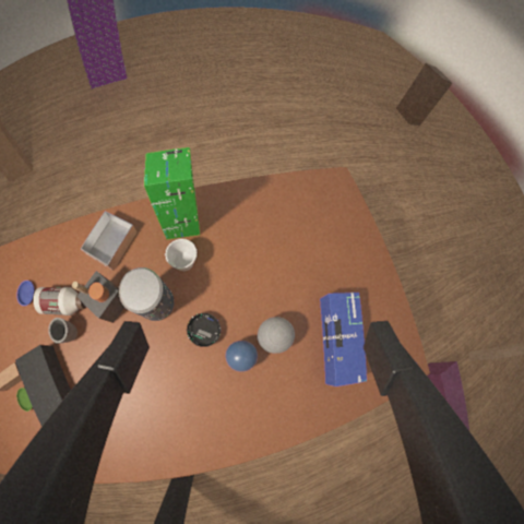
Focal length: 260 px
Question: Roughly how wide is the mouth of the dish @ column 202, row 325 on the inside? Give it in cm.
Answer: 6.1cm

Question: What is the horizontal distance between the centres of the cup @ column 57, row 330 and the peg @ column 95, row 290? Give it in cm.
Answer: 12.9cm

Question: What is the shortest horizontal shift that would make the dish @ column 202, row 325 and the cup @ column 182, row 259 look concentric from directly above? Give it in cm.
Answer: 14.3cm

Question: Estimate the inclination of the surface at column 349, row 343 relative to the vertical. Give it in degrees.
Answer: 90 degrees

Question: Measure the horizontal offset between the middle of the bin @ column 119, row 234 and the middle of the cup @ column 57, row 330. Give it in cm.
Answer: 21.2cm

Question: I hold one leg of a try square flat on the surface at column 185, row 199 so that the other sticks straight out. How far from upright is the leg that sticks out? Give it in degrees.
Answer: 90 degrees

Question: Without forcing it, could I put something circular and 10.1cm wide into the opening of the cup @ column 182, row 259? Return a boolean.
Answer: false

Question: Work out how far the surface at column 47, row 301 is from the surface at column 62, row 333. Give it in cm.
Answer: 7.4cm

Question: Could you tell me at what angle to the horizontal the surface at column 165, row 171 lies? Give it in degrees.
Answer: 0 degrees

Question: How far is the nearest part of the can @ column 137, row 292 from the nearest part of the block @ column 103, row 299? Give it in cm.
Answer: 1.8cm

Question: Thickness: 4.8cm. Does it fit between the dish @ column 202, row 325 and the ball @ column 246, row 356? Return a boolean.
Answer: false

